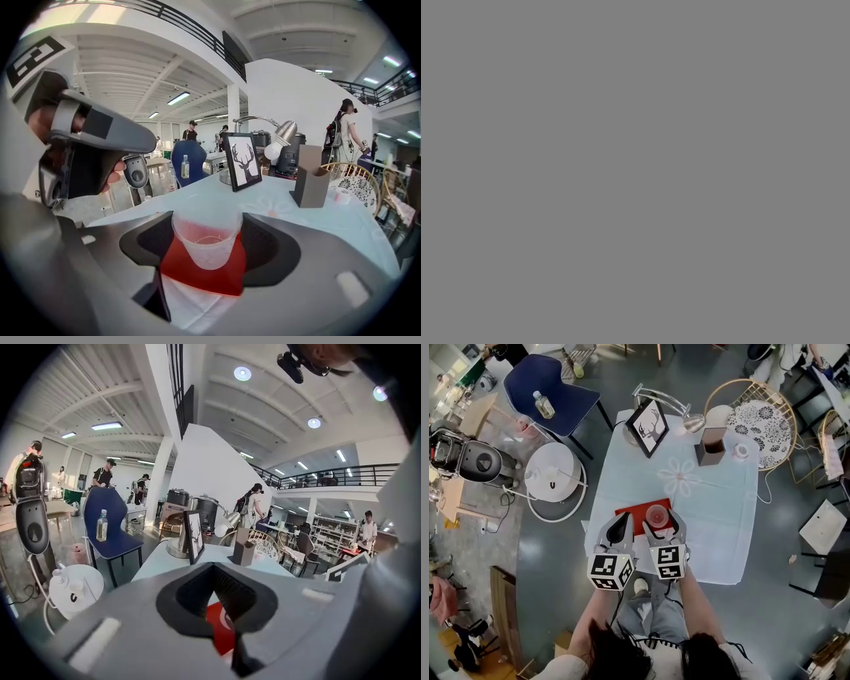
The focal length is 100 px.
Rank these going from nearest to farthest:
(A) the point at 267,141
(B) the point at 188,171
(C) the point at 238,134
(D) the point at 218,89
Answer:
(C) the point at 238,134 → (B) the point at 188,171 → (A) the point at 267,141 → (D) the point at 218,89

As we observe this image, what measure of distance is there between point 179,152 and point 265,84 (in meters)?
3.085

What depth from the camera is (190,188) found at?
0.343 m

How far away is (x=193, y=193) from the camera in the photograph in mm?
308

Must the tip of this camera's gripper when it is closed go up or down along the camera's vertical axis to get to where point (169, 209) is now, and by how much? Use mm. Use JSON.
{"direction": "down", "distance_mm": 58}

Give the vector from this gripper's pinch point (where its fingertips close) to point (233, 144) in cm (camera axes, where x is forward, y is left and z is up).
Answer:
(22.2, -8.8, 12.4)

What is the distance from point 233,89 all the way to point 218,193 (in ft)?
9.194

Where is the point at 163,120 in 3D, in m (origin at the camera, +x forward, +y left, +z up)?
(4.735, 2.456, 2.442)

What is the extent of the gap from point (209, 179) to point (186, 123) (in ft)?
17.785

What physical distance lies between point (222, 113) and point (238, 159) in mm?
4969

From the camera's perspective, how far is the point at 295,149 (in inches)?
65.36

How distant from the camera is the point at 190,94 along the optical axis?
3.047 meters

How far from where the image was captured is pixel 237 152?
334mm

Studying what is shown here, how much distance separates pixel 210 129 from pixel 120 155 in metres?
5.346

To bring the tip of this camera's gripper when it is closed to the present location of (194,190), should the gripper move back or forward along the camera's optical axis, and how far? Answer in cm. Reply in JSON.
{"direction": "forward", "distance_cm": 22.2}

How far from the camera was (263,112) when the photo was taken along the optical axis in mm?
2377

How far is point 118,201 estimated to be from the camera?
158.4 cm

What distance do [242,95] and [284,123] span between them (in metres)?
3.271

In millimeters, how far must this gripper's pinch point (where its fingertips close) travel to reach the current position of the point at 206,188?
241

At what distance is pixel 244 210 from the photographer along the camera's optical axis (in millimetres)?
219

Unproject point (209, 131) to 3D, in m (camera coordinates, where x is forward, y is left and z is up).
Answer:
(5.166, 0.017, 1.831)

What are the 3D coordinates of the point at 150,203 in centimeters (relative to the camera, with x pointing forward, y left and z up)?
(24.8, 16.7, -10.8)

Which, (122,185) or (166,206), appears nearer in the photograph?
(166,206)

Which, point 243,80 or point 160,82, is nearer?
point 160,82

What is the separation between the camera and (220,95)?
2854 mm

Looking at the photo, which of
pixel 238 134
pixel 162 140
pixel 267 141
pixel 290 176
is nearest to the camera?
pixel 238 134

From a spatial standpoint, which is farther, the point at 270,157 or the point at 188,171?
the point at 188,171
